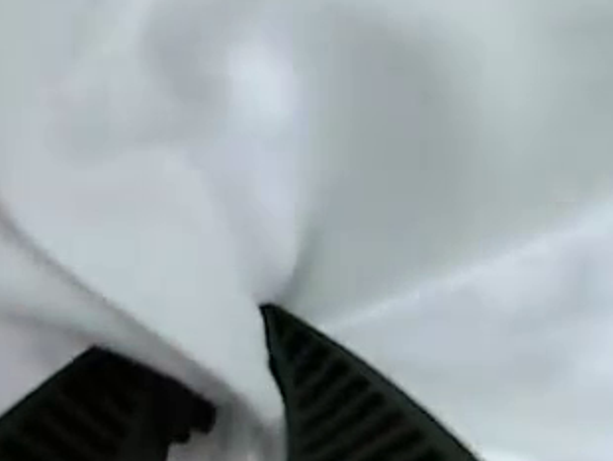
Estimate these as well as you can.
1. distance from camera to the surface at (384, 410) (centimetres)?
12.1 cm
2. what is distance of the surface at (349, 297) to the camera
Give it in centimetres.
14.4 cm
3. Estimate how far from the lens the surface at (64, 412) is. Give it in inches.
4.7 in
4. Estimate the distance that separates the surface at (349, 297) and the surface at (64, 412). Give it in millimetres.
49 mm
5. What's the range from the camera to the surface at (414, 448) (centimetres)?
11.5 cm
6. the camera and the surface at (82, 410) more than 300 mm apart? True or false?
False
